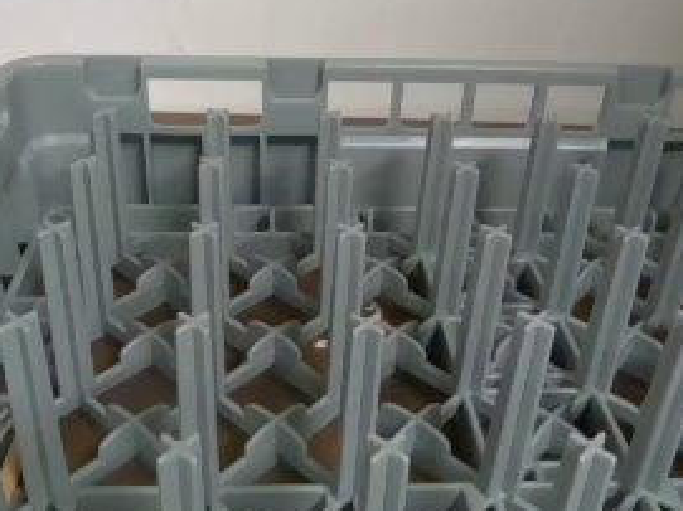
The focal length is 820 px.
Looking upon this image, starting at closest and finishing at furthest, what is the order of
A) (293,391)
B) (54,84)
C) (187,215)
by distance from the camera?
(293,391) < (54,84) < (187,215)

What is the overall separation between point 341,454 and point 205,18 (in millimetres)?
392

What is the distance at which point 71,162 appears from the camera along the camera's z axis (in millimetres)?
433

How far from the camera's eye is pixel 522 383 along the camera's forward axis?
0.292 metres

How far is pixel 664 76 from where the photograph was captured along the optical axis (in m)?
0.437

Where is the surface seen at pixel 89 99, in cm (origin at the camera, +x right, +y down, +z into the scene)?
(-13.5, -8.4, 42.9)

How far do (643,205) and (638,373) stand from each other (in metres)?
0.108

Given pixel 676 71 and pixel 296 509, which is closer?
pixel 296 509

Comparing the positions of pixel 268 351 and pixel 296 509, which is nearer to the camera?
pixel 296 509

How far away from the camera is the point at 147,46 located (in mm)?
593

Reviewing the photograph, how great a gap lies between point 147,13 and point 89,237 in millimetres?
249

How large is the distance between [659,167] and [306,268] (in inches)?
8.05

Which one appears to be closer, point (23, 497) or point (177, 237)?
point (23, 497)

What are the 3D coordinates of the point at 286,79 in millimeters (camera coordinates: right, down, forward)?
(-30, -95, 433)

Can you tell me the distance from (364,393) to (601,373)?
0.412 ft

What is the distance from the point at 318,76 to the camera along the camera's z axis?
1.422 feet

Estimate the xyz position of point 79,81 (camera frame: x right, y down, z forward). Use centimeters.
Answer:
(-14.0, -9.2, 42.4)

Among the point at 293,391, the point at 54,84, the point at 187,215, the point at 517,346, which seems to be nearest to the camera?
the point at 517,346

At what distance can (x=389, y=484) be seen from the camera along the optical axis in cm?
22.6

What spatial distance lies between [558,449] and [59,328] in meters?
0.205

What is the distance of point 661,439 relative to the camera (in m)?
0.303

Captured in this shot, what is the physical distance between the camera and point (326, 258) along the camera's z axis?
377mm

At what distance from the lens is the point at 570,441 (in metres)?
0.320
